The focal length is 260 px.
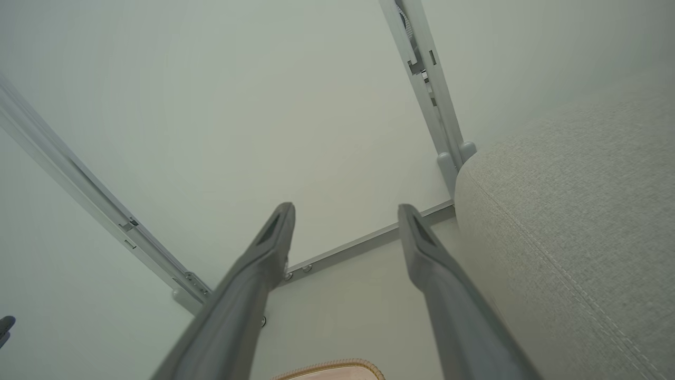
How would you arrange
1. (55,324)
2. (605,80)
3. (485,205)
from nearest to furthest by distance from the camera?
(485,205), (55,324), (605,80)

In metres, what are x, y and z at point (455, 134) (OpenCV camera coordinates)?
(0.312, -0.145, 0.682)

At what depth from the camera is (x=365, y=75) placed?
0.626 m

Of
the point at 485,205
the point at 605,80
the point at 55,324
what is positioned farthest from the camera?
the point at 605,80

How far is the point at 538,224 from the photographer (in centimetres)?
27.1

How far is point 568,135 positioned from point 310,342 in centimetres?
70.7

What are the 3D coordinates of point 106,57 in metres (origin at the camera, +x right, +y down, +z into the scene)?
(-0.561, -0.321, 0.599)

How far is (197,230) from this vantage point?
82.5 centimetres

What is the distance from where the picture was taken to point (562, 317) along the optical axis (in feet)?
0.718

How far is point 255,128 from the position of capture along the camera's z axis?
0.683 metres

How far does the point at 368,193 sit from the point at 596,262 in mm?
572

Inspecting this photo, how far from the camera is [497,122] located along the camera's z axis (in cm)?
66.4

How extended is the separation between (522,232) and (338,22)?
21.85 inches

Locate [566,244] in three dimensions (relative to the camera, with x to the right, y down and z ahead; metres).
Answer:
(0.216, 0.052, 0.237)

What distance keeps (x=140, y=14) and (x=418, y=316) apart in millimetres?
943

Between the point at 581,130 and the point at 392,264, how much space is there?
56.0 cm

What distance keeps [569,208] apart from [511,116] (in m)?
0.499

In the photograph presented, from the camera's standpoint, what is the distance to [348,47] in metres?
0.600

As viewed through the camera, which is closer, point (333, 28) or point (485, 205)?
point (485, 205)

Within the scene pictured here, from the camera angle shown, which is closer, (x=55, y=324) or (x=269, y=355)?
(x=55, y=324)

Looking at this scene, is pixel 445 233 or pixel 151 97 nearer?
pixel 151 97

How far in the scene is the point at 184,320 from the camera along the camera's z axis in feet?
2.559

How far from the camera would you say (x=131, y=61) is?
23.83 inches
